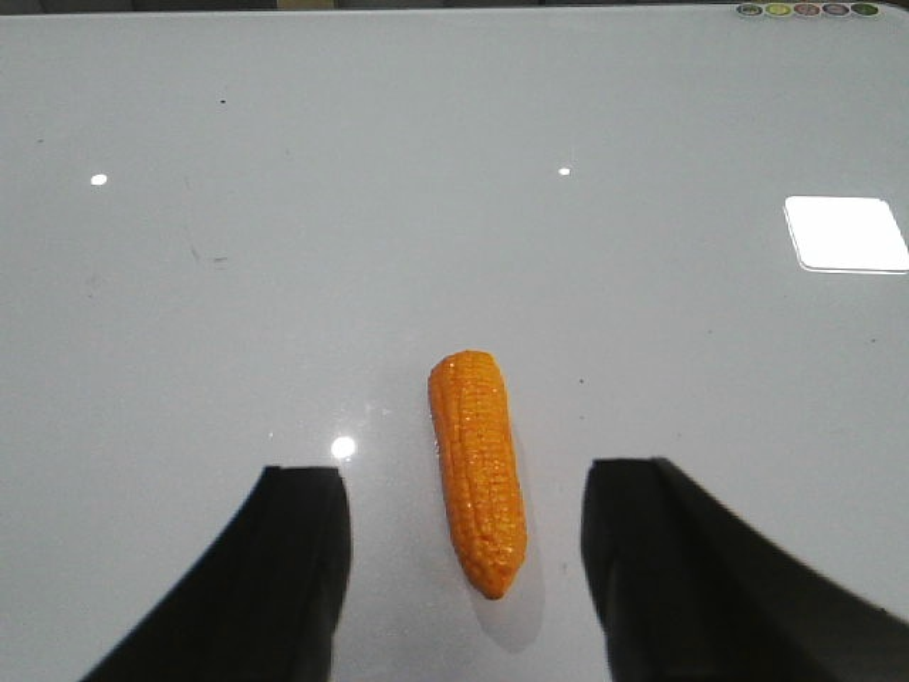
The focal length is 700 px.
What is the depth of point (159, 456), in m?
0.410
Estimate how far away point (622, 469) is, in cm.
10.8
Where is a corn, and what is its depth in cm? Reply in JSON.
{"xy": [469, 401], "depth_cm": 37.5}
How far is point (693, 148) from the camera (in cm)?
57.7
